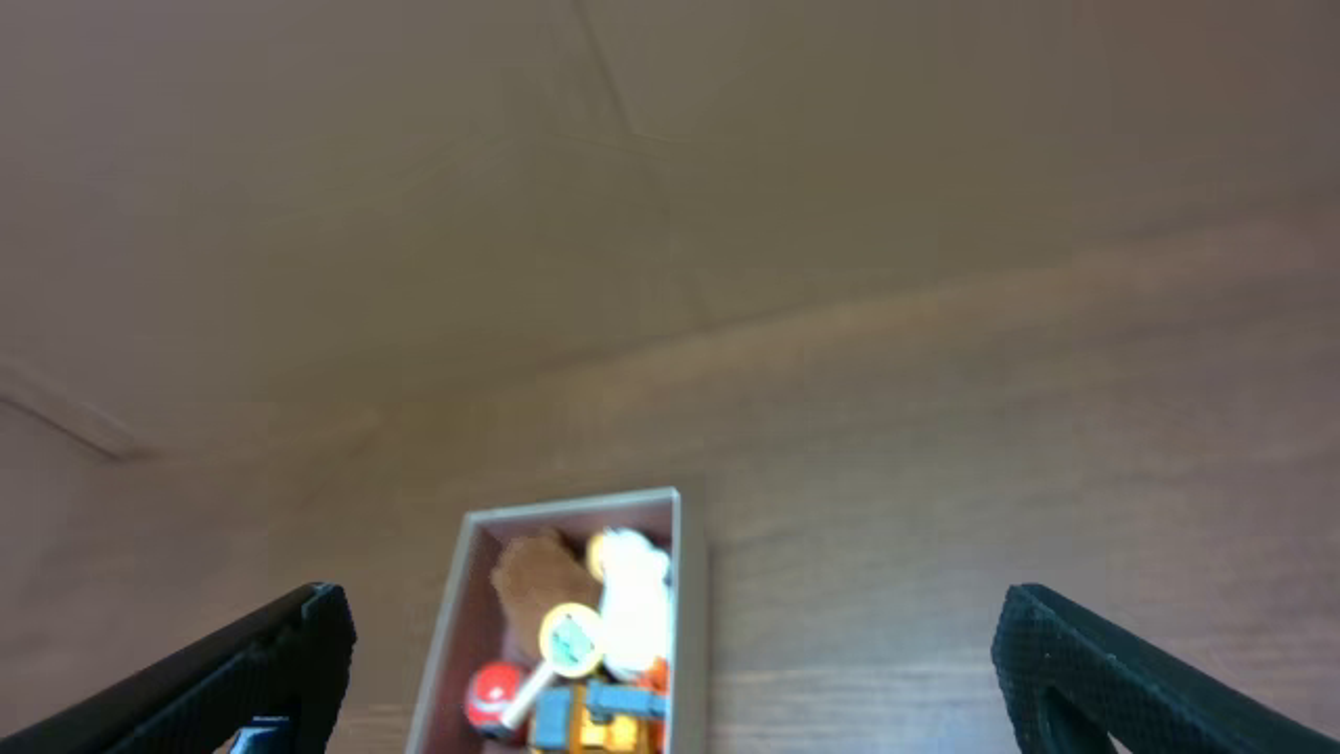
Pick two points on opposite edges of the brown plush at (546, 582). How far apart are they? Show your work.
Actual size ≈ 6.7 cm
Edge pixels: (507, 615), (575, 559)
Apparent size = √((575 − 507)² + (615 − 559)²) = 88 px
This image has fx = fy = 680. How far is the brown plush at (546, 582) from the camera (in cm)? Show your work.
Depth = focal length × actual size ÷ apparent size = 680 × 6.7 ÷ 88 = 51.8 cm
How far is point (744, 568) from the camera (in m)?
0.57
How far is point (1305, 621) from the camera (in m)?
0.42
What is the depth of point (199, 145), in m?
0.59
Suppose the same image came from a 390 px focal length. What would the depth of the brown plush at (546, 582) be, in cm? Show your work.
Depth = focal length × actual size ÷ apparent size = 390 × 6.7 ÷ 88 = 29.7 cm
